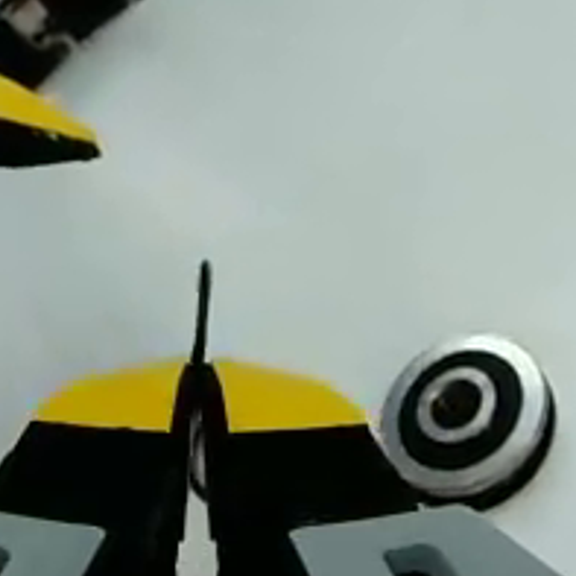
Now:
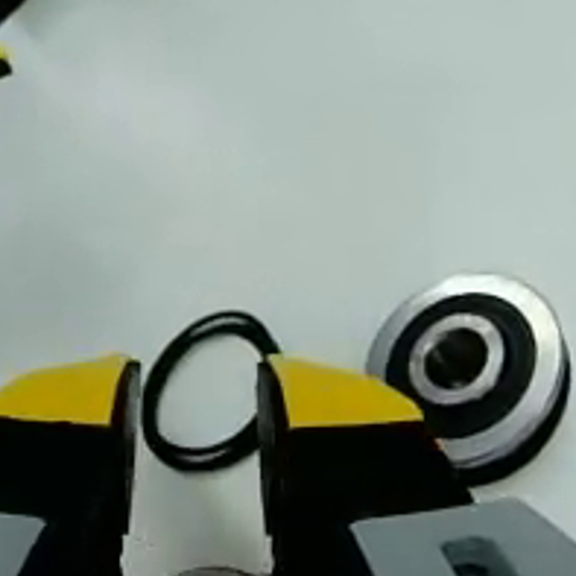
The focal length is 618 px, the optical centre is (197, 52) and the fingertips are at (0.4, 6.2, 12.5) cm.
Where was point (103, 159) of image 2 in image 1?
[142, 229]
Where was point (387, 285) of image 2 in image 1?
[400, 344]
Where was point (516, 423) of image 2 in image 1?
[501, 459]
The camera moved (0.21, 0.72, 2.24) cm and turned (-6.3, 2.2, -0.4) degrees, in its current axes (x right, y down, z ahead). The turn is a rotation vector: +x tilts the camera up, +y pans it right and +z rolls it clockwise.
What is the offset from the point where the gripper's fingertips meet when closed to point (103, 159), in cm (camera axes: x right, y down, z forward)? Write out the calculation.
Same point in image 1: (142, 229)
Lens distortion: too large to triangulate
Depth ≈ 27.8 cm
Right of the camera = (x - centre x) · depth / focal length = (103 - 197) · 27.8 / 618 = -4.2 cm
Down from the camera = (y - centre y) · depth / focal length = (159 - 52) · 27.8 / 618 = 4.8 cm
From the fingertips = (right, down, depth) - fingertips = (-4.2, 4.8, 27.8) - (0.4, 6.2, 12.5) = (-4.6, -1.4, 15.3) cm
If I closed now, would that point be between the fingertips? no
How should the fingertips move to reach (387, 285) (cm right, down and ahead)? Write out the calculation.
Same point in image 1: (400, 344)
Lens distortion: too large to triangulate
Depth ≈ 14.7 cm
Right of the camera ≈ 4.9 cm
Down from the camera ≈ 6.0 cm
From the fingertips = (right, down, depth) - fingertips = (4.9, 6.0, 14.7) - (0.4, 6.2, 12.5) = (4.5, -0.2, 2.2) cm
If I closed now, would that point be between the fingertips? no
